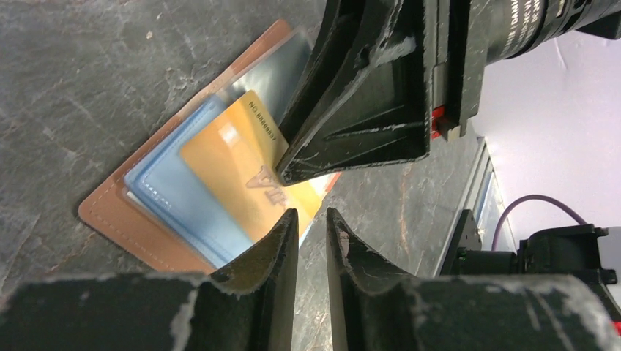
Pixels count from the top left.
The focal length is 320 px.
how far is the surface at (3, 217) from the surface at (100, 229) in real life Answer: roughly 2.8 centimetres
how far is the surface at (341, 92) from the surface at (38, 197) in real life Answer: roughly 12.1 centimetres
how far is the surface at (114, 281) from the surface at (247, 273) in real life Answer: roughly 4.4 centimetres
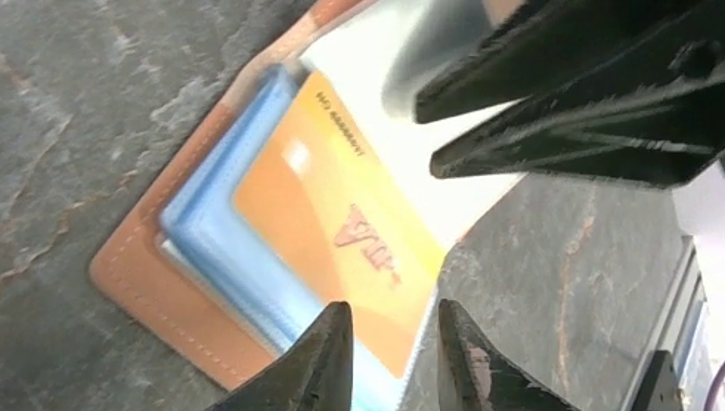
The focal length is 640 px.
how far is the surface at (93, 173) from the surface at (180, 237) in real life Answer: roughly 2.3 centimetres
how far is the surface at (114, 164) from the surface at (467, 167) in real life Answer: roughly 9.5 centimetres
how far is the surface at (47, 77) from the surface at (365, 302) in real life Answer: roughly 10.2 centimetres
